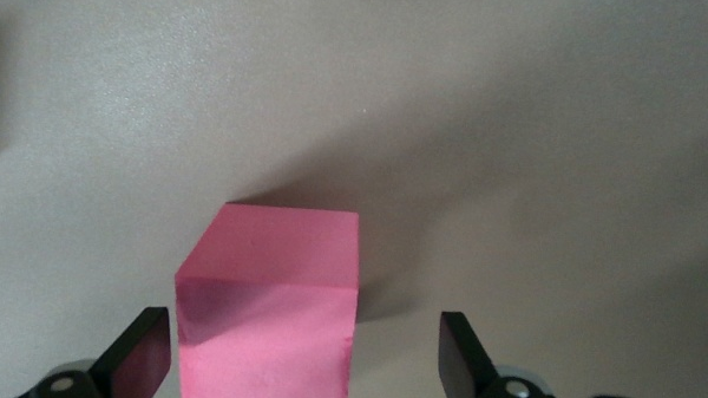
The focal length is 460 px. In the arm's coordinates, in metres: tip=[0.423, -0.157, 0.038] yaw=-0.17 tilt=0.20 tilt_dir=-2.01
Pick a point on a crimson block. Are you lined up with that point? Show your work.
Crimson block: at (269, 315)
Spot straight below the gripper: (305, 334)
Error right in the image ≈ -0.010 m
Error up in the image ≈ 0.016 m
Image right, in the arm's axes = (cos(yaw), sin(yaw)) = (cos(-0.17), sin(-0.17)) = (0.986, -0.169)
Image up, in the arm's axes = (-sin(yaw), cos(yaw)) = (0.169, 0.986)
Move = error right × image right + error up × image up = -0.010 × (0.986, -0.169) + 0.016 × (0.169, 0.986) = (-0.007, 0.017) m
New position = tip + move = (0.423, -0.157) + (-0.007, 0.017) = (0.416, -0.140) m
Length of the move = √((-0.007)² + 0.017²) = 0.018 m
Lined up (within 0.02 m)? 0.018 < 0.02, so yes
